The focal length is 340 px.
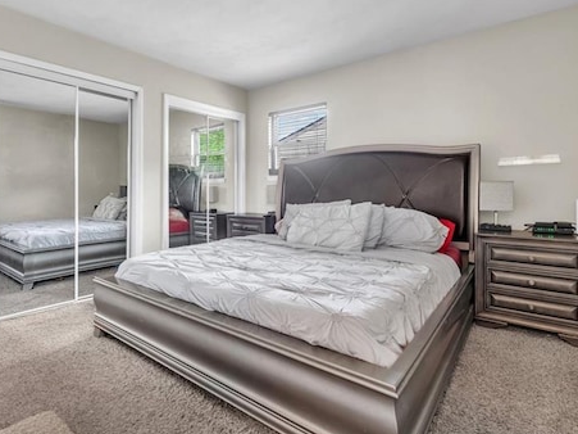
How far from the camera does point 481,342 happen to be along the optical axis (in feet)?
8.91

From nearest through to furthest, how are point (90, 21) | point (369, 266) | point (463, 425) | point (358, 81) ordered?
point (463, 425) < point (369, 266) < point (90, 21) < point (358, 81)

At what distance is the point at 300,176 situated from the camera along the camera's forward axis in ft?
13.9

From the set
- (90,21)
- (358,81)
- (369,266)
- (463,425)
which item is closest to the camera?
(463,425)

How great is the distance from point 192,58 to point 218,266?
2778mm

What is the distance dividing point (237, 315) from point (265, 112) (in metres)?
3.80

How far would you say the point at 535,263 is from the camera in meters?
2.83

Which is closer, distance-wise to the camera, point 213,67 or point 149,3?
point 149,3

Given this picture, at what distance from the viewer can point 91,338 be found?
8.08 ft

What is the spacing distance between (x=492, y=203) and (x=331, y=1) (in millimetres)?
2174

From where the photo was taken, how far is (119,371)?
6.66ft

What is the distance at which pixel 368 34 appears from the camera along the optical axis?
133 inches

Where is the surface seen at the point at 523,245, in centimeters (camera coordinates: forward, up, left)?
(285, -21, -176)

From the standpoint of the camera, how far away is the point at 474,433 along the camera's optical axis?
5.57 feet

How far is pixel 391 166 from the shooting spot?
12.0 ft

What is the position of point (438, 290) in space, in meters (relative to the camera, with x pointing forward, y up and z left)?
(2.24, -0.45, -0.90)

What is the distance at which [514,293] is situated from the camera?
2.91 meters

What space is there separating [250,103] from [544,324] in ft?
13.9

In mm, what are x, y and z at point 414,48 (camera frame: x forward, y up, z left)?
(3734, 1804, -1308)

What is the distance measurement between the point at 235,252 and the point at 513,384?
193 centimetres

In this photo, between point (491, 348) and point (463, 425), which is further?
point (491, 348)

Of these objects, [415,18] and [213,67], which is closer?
[415,18]

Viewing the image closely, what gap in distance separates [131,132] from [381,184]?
2814mm
